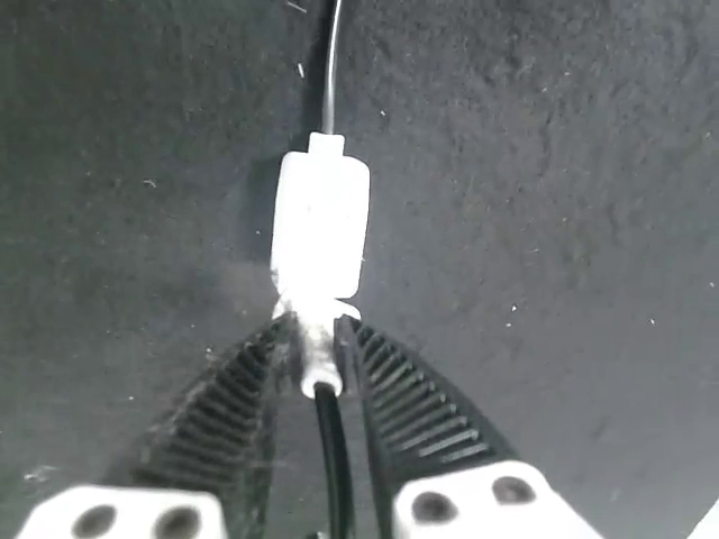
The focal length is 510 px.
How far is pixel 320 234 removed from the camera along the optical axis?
162 mm

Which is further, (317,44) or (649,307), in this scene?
(649,307)

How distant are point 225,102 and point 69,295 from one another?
0.085 meters

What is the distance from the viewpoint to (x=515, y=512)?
0.233 feet

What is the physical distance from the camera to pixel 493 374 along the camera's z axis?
254mm

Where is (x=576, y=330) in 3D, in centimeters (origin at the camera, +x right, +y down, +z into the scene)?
(11.3, 3.4, 25.9)

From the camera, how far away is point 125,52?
0.152 m

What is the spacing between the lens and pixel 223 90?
164mm

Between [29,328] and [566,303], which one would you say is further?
[566,303]

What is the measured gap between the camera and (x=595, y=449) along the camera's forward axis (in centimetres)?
30.7

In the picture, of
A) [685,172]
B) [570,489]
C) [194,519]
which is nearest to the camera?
[194,519]

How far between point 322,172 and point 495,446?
0.104 metres

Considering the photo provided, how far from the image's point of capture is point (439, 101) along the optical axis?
0.613 feet

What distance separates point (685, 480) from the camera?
35.6cm

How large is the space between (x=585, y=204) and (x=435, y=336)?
0.088m

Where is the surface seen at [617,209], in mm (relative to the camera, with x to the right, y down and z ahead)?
(120, -24, 233)

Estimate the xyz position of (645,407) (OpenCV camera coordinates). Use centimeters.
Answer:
(17.3, 8.6, 30.4)

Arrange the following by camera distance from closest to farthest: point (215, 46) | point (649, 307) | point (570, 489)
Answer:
point (215, 46)
point (649, 307)
point (570, 489)

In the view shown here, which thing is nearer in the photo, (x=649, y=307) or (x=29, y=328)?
(x=29, y=328)

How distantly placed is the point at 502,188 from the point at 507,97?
0.119 ft

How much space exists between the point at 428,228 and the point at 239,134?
0.083 meters

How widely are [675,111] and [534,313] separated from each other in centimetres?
10.6

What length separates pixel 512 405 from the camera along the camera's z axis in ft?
0.880
